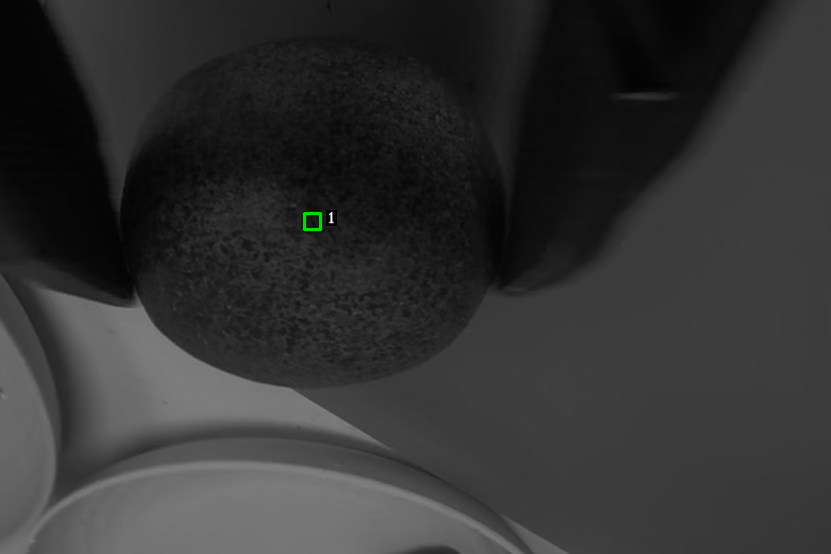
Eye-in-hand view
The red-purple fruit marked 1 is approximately 5.5 centimetres in width.
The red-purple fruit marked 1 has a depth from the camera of 7.9 centimetres.
